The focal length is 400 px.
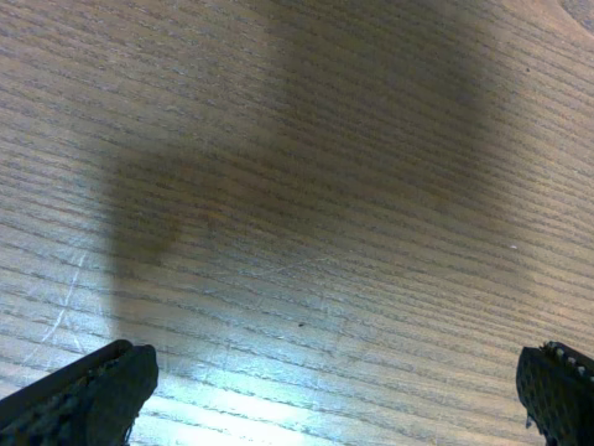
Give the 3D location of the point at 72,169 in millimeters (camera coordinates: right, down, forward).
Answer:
(-67, -16, 128)

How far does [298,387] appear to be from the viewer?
14.2 centimetres

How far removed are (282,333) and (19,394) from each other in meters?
0.081

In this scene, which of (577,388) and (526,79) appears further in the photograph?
(526,79)

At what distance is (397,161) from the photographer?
5.50 inches

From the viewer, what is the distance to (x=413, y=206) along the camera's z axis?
0.142 m

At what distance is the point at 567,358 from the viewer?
79 millimetres

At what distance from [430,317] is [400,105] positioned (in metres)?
0.078

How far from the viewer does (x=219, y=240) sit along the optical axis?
135 mm

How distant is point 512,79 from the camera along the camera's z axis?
142mm

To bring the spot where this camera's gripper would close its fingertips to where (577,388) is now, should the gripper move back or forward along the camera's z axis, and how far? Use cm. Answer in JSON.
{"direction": "back", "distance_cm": 2.0}

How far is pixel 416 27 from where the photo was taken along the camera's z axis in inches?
5.37

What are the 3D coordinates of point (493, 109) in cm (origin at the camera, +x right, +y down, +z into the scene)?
(7.3, -4.2, 14.2)

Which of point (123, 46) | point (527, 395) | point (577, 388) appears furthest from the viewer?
point (123, 46)

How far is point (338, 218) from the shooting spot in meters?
0.139

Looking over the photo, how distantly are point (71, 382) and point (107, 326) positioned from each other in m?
0.059

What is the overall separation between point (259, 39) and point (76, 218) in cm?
8.0

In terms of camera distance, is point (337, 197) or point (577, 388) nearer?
point (577, 388)

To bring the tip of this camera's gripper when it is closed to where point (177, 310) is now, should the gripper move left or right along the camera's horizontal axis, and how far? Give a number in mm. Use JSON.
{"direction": "left", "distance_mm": 48}

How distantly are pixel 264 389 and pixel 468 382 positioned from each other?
3.11 inches

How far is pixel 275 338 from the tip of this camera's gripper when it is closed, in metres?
0.048

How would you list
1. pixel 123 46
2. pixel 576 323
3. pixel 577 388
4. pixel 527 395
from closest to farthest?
1. pixel 577 388
2. pixel 527 395
3. pixel 123 46
4. pixel 576 323

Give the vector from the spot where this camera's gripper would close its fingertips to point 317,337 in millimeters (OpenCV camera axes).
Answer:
(-2, 6, 47)

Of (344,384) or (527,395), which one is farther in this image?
(344,384)

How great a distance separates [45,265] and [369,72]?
12.0 centimetres

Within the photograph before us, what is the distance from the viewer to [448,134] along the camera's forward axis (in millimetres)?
141

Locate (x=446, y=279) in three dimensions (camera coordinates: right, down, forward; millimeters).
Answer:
(56, 21, 146)
